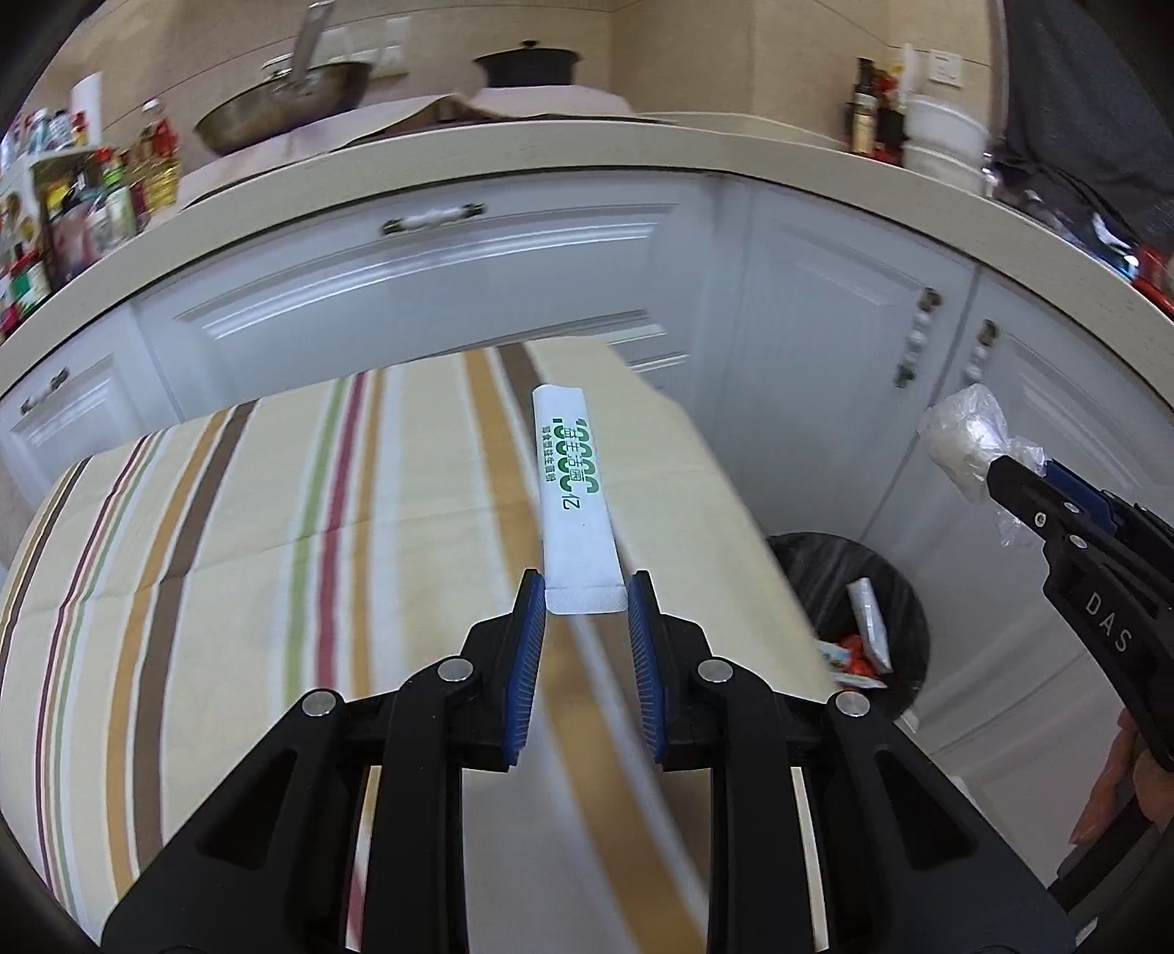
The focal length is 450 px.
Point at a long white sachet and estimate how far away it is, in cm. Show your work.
Location: (573, 485)
Opposite edges: (540, 501), (603, 496)
Apparent size = √((603 - 540)² + (501 - 496)²) = 63 px
True size ≈ 1.9 cm
Distance from the camera = focal length × true size / apparent size = 450 × 1.9 / 63 = 13.6 cm
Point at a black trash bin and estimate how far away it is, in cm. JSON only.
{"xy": [844, 580], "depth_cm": 51.1}
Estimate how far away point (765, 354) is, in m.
0.62
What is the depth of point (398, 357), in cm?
51.9
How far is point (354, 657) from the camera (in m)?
0.18
